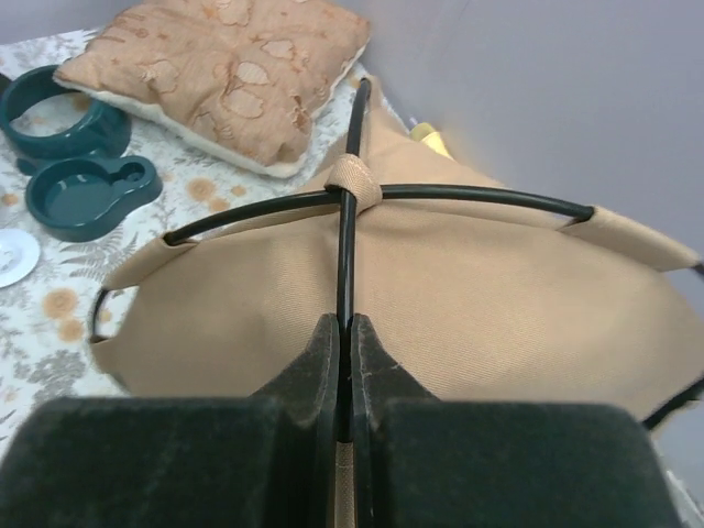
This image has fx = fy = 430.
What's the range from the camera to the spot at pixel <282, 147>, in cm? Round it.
Depth: 61 centimetres.
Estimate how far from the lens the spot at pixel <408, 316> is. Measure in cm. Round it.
Maybe 16 centimetres.
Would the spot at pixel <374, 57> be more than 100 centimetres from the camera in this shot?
No.
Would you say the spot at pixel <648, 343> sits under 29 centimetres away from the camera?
Yes.
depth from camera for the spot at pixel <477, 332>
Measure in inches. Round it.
It's roughly 7 inches from the lens.
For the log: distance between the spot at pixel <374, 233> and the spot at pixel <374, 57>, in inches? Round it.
I get 29 inches.
